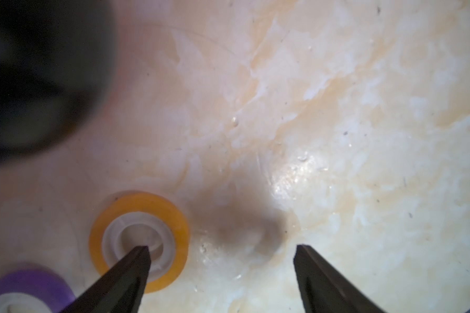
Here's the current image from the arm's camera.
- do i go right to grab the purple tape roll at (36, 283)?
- no
